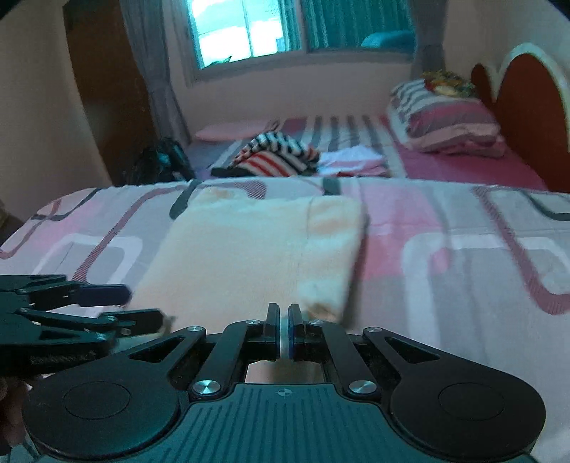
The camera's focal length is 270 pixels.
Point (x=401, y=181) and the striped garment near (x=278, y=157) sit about 528 mm from each other.
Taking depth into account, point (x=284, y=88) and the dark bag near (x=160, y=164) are 1189 mm apart.
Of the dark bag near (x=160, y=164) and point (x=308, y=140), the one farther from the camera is point (x=308, y=140).
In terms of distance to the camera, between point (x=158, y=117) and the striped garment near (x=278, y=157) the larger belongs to point (x=158, y=117).
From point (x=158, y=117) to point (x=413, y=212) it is 2015 mm.
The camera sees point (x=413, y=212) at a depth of 298 mm.
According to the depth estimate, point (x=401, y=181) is 358 mm from the camera.
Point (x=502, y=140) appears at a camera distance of 854 mm.
